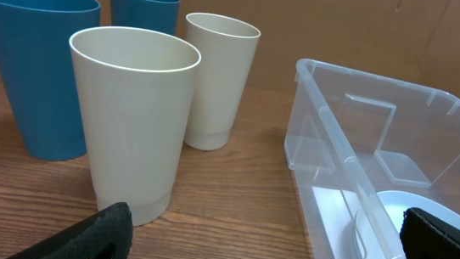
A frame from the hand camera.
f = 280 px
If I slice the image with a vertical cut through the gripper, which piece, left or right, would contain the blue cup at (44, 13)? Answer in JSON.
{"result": "left"}

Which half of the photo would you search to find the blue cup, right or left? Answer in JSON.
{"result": "left"}

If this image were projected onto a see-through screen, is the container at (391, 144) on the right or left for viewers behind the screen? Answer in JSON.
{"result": "left"}

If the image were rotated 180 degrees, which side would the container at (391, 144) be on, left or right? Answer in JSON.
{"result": "left"}

